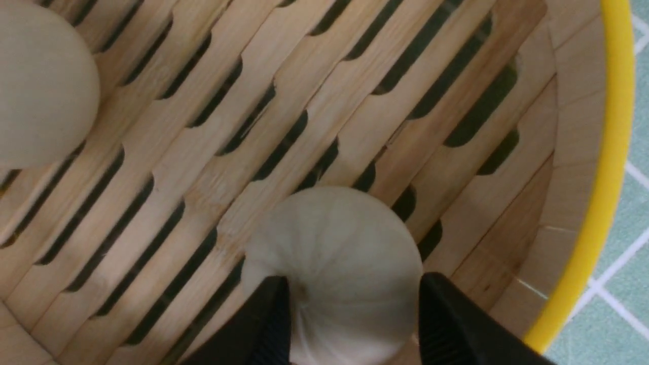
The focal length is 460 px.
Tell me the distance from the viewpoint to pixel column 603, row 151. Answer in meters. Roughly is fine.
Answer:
Roughly 0.11 meters
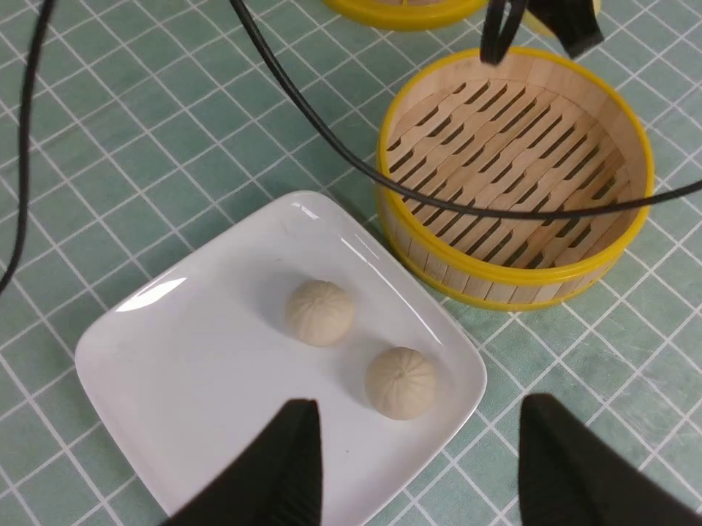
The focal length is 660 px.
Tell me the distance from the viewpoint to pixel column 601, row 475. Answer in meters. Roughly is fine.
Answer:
Roughly 0.08 meters
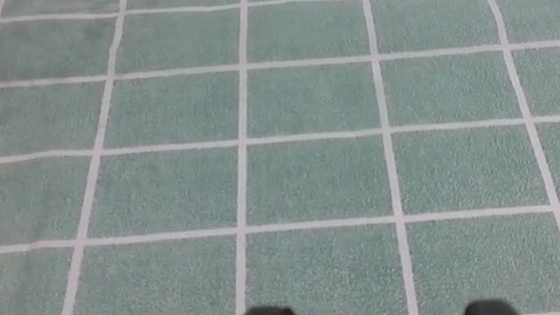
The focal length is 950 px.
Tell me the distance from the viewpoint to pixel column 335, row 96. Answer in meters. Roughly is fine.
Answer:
Roughly 0.33 meters
